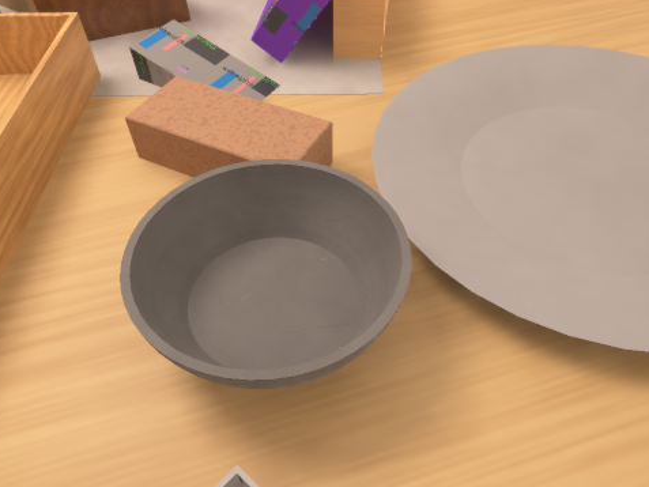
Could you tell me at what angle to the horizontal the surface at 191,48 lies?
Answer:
14°
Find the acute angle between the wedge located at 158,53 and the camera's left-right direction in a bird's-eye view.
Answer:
32°
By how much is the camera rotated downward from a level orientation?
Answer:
47°
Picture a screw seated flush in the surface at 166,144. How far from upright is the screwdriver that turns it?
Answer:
90°
